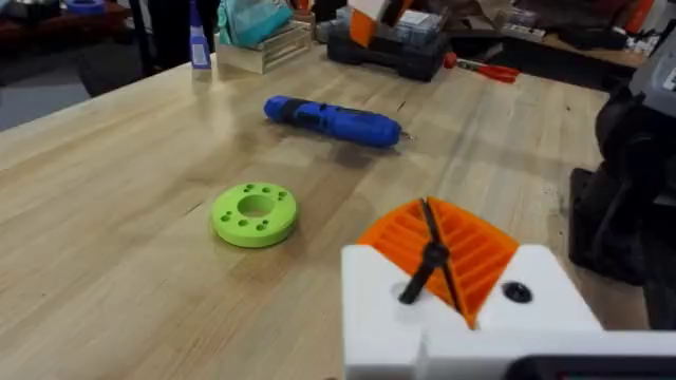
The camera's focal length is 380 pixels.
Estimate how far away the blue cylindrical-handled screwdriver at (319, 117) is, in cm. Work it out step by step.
True size ≈ 22.4 cm
Edges: (265, 105), (408, 138)
Size in pixels = sqrt((408 - 265)^2 + (138 - 105)^2) = 147 px
Depth = focal length * true size / size in pixels = 380 * 22.4 / 147 = 57.9 cm
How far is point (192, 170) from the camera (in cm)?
48.3
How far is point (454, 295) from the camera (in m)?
0.117
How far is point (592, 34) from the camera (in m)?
1.252
